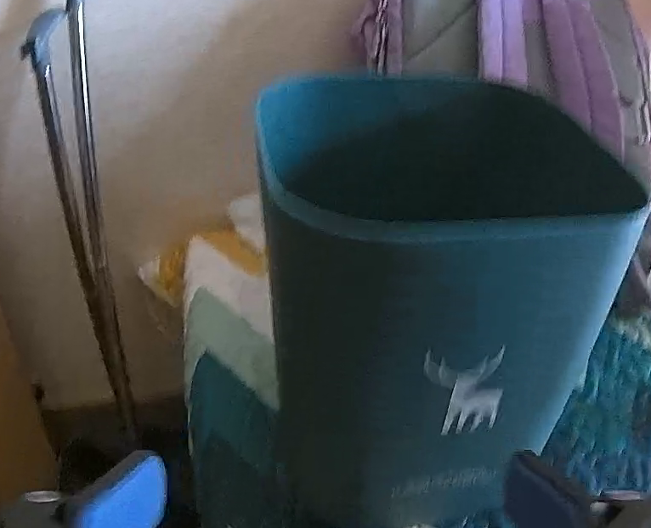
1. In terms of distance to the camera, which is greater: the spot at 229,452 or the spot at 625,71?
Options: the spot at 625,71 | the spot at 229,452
the spot at 625,71
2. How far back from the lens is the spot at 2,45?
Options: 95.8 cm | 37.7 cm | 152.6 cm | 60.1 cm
60.1 cm
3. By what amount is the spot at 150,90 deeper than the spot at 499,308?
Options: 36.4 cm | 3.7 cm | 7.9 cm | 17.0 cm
36.4 cm
